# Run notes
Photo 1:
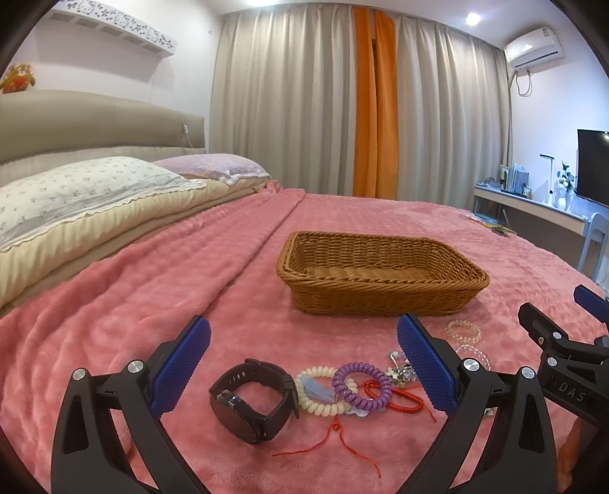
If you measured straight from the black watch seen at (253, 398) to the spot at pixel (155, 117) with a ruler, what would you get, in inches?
57.2
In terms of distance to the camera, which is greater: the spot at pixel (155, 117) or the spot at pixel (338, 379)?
spot at pixel (155, 117)
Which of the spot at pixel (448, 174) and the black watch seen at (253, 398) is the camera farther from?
spot at pixel (448, 174)
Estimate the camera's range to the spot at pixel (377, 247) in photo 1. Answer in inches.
16.0
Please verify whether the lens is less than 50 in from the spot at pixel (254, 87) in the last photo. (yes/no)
No
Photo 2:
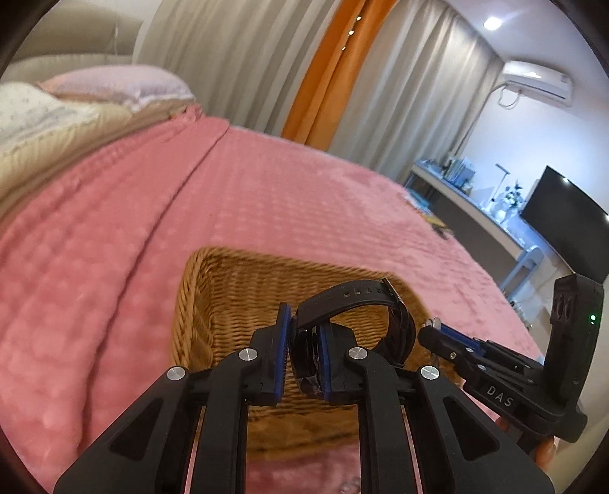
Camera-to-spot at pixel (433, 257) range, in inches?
24.1
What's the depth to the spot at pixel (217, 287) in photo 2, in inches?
9.1
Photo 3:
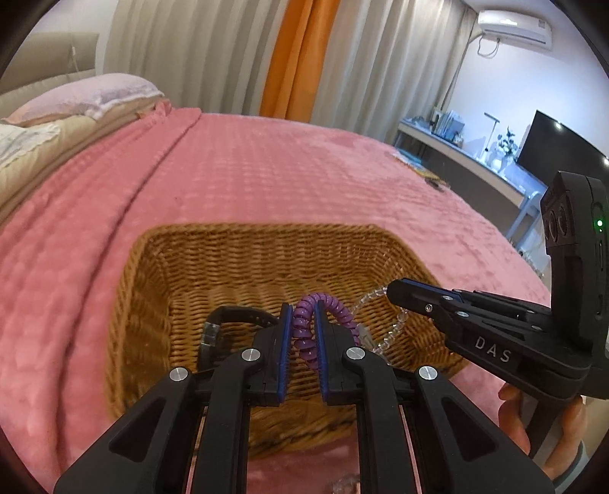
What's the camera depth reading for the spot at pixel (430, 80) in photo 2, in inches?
58.7
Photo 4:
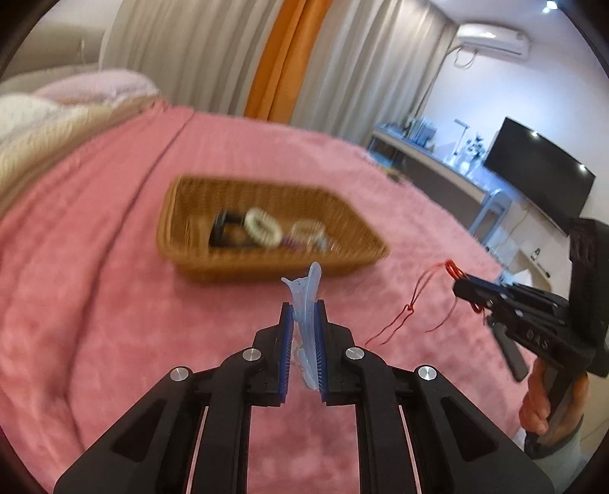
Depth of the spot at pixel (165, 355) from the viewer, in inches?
6.4
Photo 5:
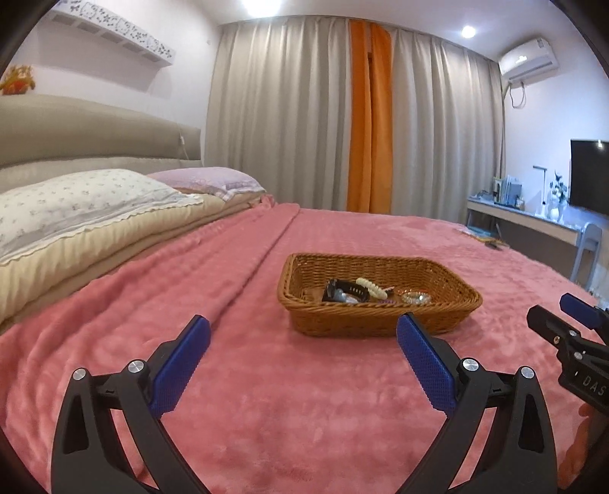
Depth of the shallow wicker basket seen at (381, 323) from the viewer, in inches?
10.5
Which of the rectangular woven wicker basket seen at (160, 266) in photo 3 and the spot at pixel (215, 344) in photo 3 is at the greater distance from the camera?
rectangular woven wicker basket seen at (160, 266) in photo 3
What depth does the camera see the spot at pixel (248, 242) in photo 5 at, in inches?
24.8
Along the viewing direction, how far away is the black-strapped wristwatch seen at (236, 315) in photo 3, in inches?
6.3
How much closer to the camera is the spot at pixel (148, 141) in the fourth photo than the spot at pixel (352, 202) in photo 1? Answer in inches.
27.8
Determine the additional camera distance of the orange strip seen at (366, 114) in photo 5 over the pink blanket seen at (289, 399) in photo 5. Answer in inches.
63.4
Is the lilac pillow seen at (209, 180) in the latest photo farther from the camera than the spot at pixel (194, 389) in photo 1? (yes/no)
Yes
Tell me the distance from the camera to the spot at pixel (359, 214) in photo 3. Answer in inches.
16.2
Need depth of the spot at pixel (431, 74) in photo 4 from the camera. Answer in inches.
68.1
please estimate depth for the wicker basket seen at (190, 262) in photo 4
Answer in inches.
7.4
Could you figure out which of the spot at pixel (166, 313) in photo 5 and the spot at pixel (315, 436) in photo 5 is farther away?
spot at pixel (166, 313) in photo 5
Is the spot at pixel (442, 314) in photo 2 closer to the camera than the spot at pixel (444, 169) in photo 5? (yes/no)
Yes
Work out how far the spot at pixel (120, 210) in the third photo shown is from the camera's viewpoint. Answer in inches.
10.1
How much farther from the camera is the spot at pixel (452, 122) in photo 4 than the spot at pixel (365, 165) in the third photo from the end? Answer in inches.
39.4
